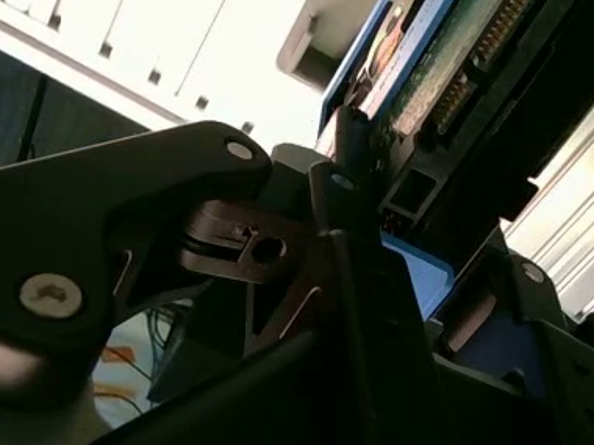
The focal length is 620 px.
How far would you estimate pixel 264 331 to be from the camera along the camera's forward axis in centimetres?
11.0

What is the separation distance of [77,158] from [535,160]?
0.282ft

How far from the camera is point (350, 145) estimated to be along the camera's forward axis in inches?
5.62

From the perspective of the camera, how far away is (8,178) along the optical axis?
86 millimetres

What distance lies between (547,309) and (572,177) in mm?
427

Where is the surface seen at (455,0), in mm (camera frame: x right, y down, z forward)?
(36, -51, 138)

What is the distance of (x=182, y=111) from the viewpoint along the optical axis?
1.641 feet

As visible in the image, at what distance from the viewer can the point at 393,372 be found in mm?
77

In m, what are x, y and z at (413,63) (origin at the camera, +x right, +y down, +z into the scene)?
(0.028, -0.038, 0.146)

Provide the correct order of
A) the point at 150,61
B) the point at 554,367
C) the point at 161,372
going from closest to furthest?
the point at 554,367
the point at 150,61
the point at 161,372

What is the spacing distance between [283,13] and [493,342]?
15.11 inches

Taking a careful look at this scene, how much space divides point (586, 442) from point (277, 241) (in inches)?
2.38

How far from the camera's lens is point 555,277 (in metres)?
0.55

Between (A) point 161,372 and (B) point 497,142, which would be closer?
(B) point 497,142

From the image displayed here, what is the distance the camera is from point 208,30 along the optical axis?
1.524 feet

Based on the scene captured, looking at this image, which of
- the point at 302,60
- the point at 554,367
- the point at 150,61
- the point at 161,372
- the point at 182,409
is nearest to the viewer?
the point at 182,409

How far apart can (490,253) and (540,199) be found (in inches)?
16.31

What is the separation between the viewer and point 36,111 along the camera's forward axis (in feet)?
4.52

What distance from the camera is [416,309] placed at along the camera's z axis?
9.0 centimetres

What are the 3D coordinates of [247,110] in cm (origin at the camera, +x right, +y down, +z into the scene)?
(-3.8, -8.9, 49.4)

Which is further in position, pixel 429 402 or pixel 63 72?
pixel 63 72

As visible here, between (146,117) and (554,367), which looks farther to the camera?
(146,117)
